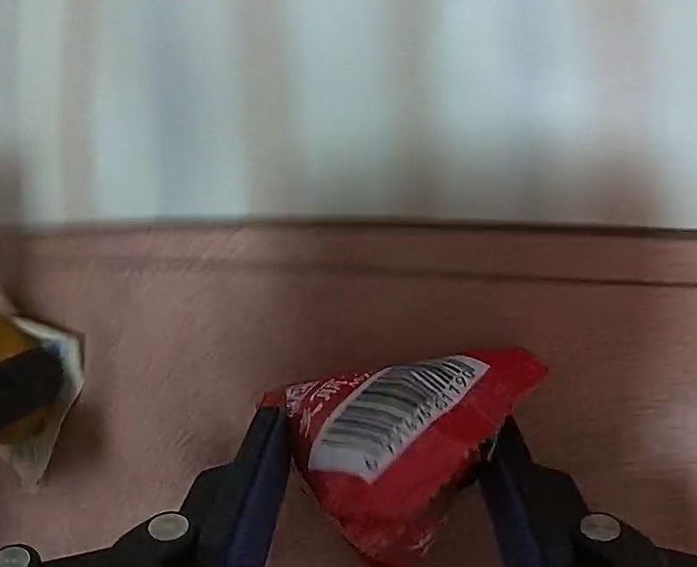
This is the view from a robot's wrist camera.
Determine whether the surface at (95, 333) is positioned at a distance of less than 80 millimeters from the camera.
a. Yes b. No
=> b
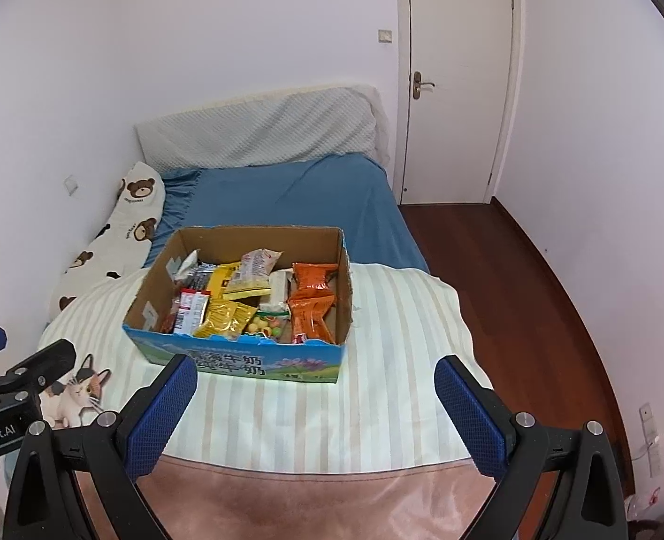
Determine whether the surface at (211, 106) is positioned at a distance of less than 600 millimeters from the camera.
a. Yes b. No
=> b
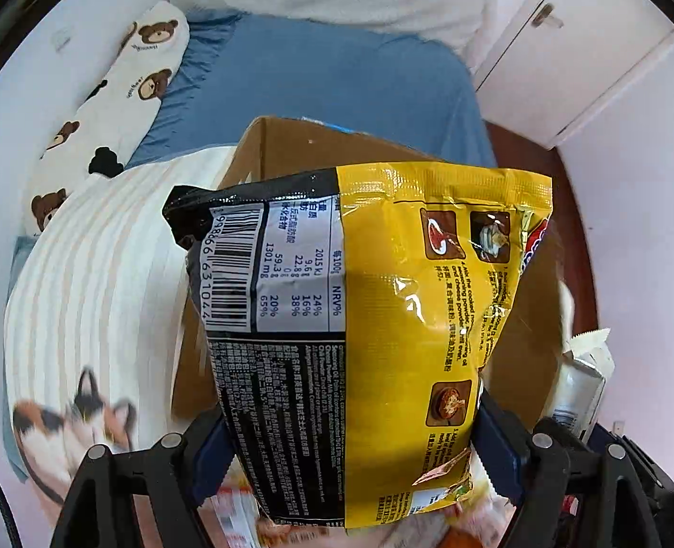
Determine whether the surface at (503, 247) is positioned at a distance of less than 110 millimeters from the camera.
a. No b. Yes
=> b
